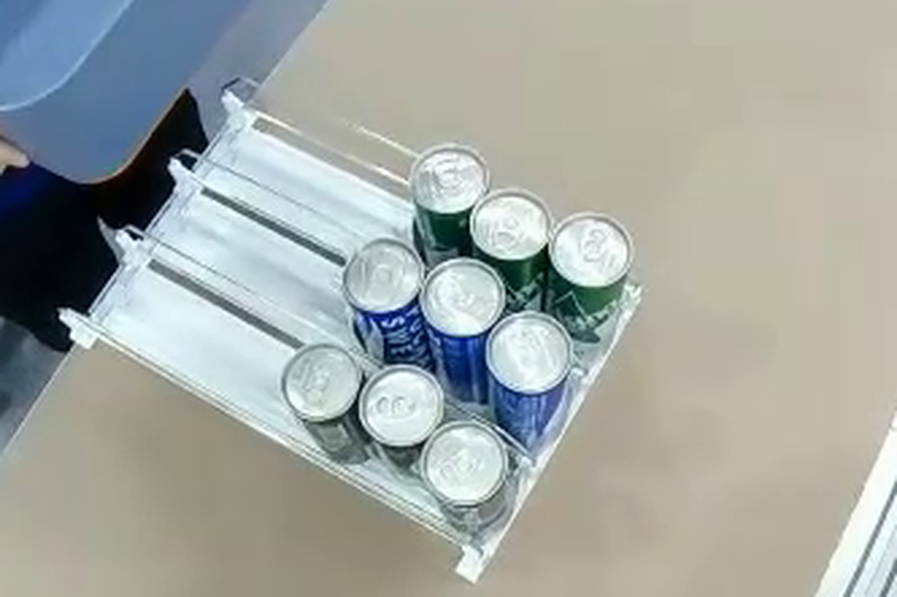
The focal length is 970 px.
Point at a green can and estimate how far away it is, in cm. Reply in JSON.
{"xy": [590, 244], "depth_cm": 58.7}
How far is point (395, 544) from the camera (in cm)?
69.1
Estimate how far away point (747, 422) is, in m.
0.695
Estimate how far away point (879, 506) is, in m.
0.799
